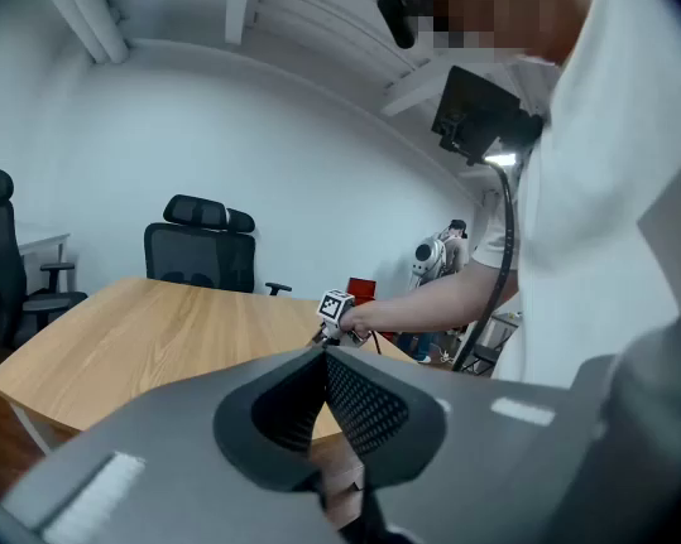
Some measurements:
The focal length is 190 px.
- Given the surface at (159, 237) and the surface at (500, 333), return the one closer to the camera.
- The surface at (159, 237)
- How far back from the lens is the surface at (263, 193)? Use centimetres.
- 133.7 cm
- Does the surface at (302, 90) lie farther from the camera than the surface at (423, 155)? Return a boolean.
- False
